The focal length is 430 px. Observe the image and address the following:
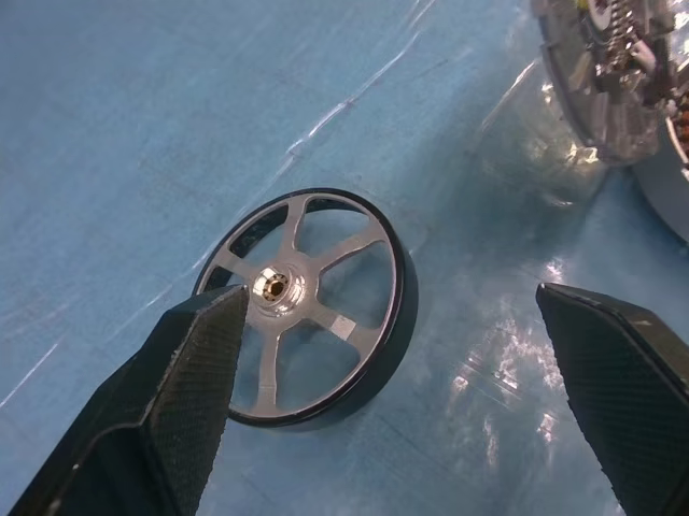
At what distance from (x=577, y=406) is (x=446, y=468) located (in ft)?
0.213

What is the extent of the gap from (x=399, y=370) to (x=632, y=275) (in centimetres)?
8.6

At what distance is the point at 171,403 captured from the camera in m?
0.064

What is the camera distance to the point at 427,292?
153mm

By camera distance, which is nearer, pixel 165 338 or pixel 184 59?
pixel 165 338

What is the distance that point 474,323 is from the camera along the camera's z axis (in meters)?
0.148

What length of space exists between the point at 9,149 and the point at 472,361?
0.827 ft

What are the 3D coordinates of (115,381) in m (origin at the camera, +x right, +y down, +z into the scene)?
(-0.036, 0.019, 0.065)

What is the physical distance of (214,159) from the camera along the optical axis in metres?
0.195

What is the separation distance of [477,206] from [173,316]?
123 mm

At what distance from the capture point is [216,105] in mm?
207

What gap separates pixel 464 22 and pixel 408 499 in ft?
0.676

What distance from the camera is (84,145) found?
21.3cm

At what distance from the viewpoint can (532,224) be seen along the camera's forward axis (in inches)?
6.18

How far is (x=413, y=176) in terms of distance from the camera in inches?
6.81

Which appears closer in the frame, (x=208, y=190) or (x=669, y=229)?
(x=669, y=229)

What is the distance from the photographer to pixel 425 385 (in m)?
0.143

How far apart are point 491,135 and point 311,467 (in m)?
0.144

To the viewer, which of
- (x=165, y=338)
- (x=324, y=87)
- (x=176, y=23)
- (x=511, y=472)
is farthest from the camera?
(x=176, y=23)

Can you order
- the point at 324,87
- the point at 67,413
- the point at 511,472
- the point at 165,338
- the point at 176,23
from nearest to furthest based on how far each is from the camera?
the point at 165,338 → the point at 511,472 → the point at 67,413 → the point at 324,87 → the point at 176,23

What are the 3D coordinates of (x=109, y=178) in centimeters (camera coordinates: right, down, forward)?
(-11.5, -3.9, 20.3)

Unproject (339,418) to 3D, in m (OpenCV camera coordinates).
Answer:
(-0.002, 0.054, 0.142)
